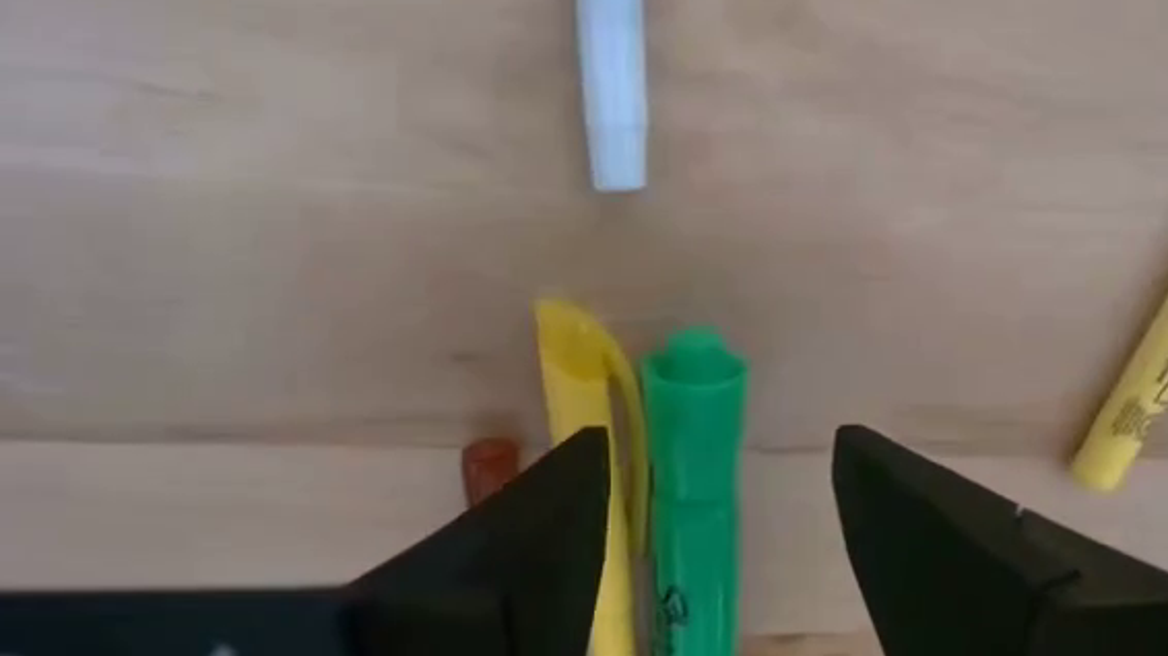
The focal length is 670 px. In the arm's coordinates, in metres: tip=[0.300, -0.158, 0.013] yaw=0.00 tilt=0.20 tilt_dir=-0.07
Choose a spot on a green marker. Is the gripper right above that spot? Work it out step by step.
Green marker: at (692, 506)
Going straight down, the gripper lands at: (715, 438)
Gap right in the image ≈ -0.003 m
Gap up in the image ≈ -0.014 m
Image right, in the arm's axes = (cos(yaw), sin(yaw)) = (cos(0.00), sin(0.00)) = (1.000, 0.000)
Image up, in the arm's axes = (-sin(yaw), cos(yaw)) = (0.000, 1.000)
Move = gap right × image right + gap up × image up = -0.003 × (1.000, 0.000) + (-0.014) × (0.000, 1.000) = (-0.003, -0.014) m
Goal = tip + move = (0.300, -0.158) + (-0.003, -0.014) = (0.297, -0.172) m
Distance to move = √((-0.003)² + (-0.014)²) = 0.014 m
Lined up (within 0.02 m)? 0.014 < 0.02, so yes
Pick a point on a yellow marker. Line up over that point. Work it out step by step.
Yellow marker: at (582, 409)
Going straight down, the gripper lands at: (715, 438)
Gap right in the image ≈ -0.022 m
Gap up in the image ≈ 0.005 m
Image right, in the arm's axes = (cos(yaw), sin(yaw)) = (cos(0.00), sin(0.00)) = (1.000, 0.000)
Image up, in the arm's axes = (-sin(yaw), cos(yaw)) = (0.000, 1.000)
Move = gap right × image right + gap up × image up = -0.022 × (1.000, 0.000) + 0.005 × (0.000, 1.000) = (-0.022, 0.005) m
Goal = tip + move = (0.300, -0.158) + (-0.022, 0.005) = (0.278, -0.153) m
Distance to move = √((-0.022)² + 0.005²) = 0.023 m
Lined up already (within 0.02 m)? 0.023 ≥ 0.02, so no
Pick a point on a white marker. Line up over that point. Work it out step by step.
White marker: at (609, 79)
Going straight down, the gripper lands at: (715, 438)
Gap right in the image ≈ -0.015 m
Gap up in the image ≈ 0.059 m
Image right, in the arm's axes = (cos(yaw), sin(yaw)) = (cos(0.00), sin(0.00)) = (1.000, 0.000)
Image up, in the arm's axes = (-sin(yaw), cos(yaw)) = (0.000, 1.000)
Move = gap right × image right + gap up × image up = -0.015 × (1.000, 0.000) + 0.059 × (0.000, 1.000) = (-0.015, 0.059) m
Goal = tip + move = (0.300, -0.158) + (-0.015, 0.059) = (0.285, -0.099) m
Distance to move = √((-0.015)² + 0.059²) = 0.061 m
Lined up already (within 0.02 m)? 0.061 ≥ 0.02, so no
